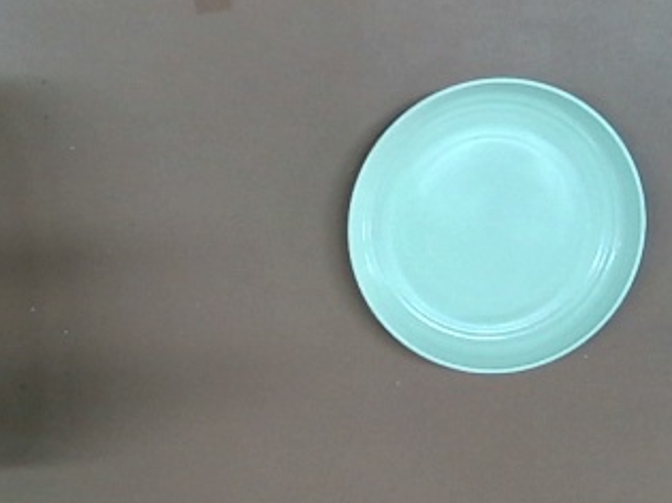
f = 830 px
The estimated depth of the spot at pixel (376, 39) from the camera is 21.5 inches.
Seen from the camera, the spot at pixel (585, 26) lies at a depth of 21.5 inches.
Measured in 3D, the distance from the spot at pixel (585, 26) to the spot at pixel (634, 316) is 8.0 inches.
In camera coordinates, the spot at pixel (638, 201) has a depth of 21.5 inches.
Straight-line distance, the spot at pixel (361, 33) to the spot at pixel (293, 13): 1.8 inches.
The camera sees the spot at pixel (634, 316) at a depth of 22.9 inches.
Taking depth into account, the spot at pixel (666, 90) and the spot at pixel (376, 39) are 7.8 inches apart.
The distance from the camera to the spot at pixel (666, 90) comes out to 21.8 inches.
